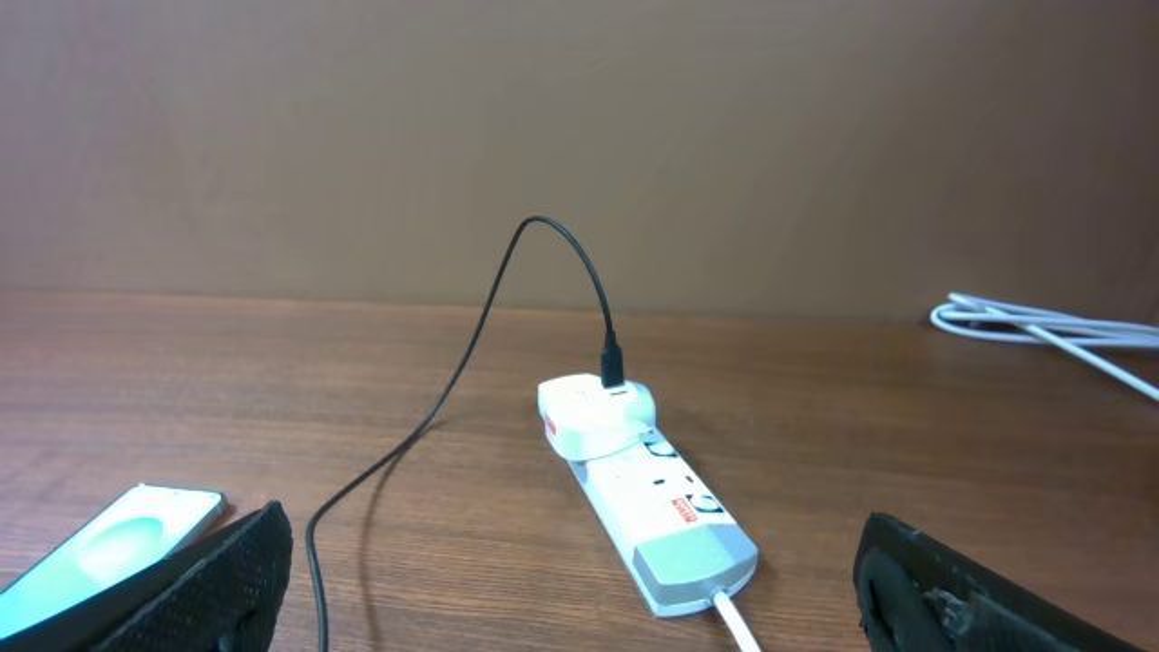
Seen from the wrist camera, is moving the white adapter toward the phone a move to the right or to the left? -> left
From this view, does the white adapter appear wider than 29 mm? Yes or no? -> yes
